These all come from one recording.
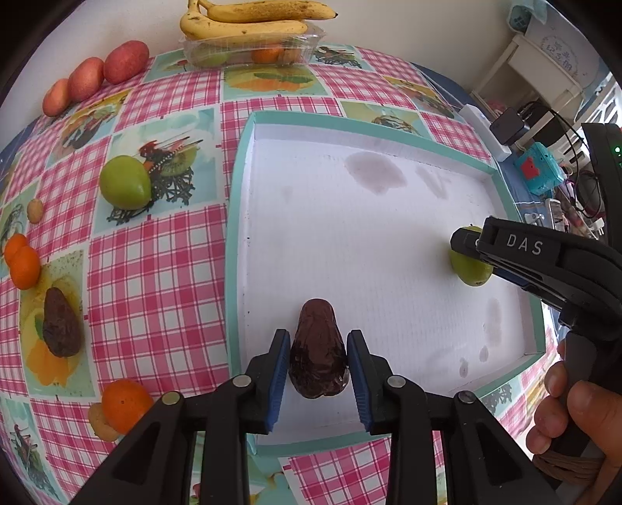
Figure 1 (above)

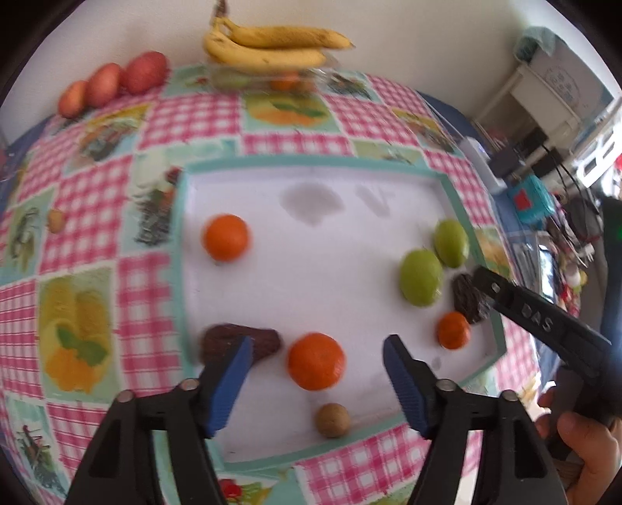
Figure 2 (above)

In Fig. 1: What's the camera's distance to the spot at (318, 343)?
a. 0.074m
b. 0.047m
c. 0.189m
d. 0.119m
d
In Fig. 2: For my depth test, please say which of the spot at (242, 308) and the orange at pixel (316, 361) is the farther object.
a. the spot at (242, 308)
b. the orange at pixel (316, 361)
a
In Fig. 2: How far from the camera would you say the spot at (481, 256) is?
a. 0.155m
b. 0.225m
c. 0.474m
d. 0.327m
b
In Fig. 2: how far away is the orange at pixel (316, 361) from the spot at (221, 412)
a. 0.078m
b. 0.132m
a
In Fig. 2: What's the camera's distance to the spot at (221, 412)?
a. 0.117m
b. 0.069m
b
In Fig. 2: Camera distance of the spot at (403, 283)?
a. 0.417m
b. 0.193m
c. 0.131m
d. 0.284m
b
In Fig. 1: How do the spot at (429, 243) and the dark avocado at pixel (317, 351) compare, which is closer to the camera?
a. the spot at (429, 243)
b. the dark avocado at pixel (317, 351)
b
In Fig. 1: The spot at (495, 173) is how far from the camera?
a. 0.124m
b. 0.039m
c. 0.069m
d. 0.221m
d
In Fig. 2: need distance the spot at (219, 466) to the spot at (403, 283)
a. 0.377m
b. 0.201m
b
